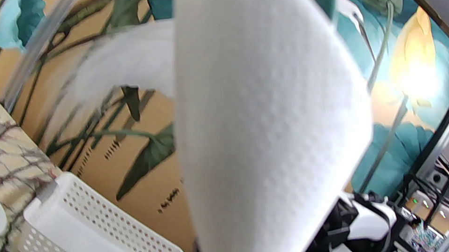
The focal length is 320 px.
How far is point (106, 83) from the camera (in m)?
0.730
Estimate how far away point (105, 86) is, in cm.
73.0
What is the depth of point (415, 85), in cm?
72.5
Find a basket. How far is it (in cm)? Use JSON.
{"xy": [76, 235], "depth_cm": 52.0}
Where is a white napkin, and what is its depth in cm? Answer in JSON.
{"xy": [274, 122], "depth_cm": 4.9}
